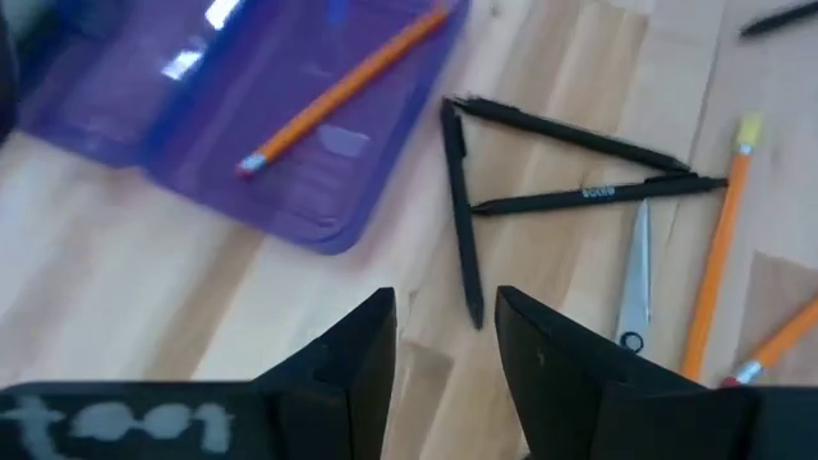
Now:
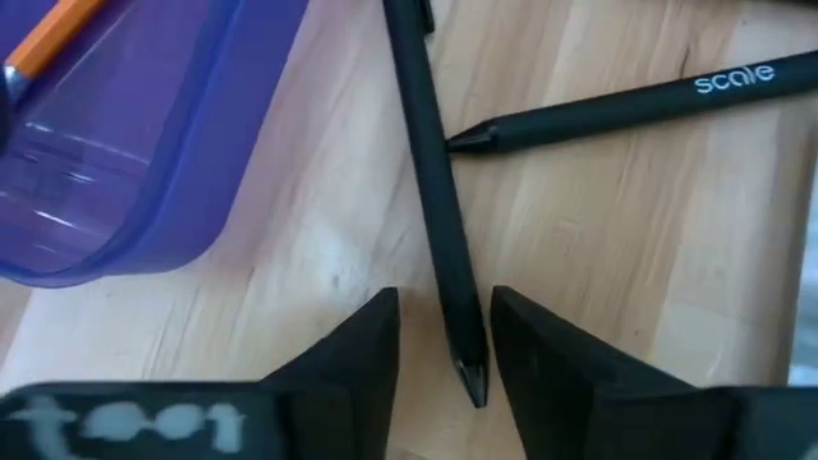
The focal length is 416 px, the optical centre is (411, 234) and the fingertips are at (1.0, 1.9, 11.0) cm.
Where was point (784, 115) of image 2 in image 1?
[625, 209]
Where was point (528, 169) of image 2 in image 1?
[508, 223]
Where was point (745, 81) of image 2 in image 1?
[603, 193]
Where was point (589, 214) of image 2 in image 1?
[535, 247]
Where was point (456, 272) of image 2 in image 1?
[471, 267]
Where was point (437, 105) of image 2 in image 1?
[466, 190]
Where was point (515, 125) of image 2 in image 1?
[503, 203]
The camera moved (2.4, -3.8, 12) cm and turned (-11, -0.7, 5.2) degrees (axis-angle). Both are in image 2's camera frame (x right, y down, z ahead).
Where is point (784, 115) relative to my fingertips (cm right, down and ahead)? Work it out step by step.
Same point in image 1: (625, 209)
Lens distortion: small
With the camera's turn undone = (625, 209) rotated by (11, 0.7, -5.2) degrees = (632, 106)
Shift in x = 632 - 784 = -152 px
Pixels from centre = 632 - 411 = 221 px
Depth = (focal length * move right - pixels from centre * move ahead) / shift = (416 * 2.4 - 221 * 12) / (-152) = (998.4 - 2652) / (-152) = -1653.6 / (-152) = 10.9 cm
Right of the camera ≈ 9.9 cm
Down from the camera ≈ -3.2 cm
Offset = (right, down, depth) - fingertips = (9.9, -3.2, 10.9) - (1.0, 1.9, 11.0) = (8.9, -5.1, -0.1) cm
Would the fingertips close on that exact spot? no
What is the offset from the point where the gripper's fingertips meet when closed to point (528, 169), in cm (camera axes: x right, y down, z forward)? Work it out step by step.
Same point in image 1: (508, 223)
Lens distortion: small, but the shift is too small to rely on once the turn is undone
Depth ≈ 11.4 cm
Right of the camera = (x - centre x) * depth / focal length = (528 - 411) * 11.4 / 416 = 3.2 cm
Down from the camera = (y - centre y) * depth / focal length = (169 - 234) * 11.4 / 416 = -1.8 cm
Offset = (right, down, depth) - fingertips = (3.2, -1.8, 11.4) - (1.0, 1.9, 11.0) = (2.2, -3.7, 0.4) cm
Would the fingertips close on that exact spot? no
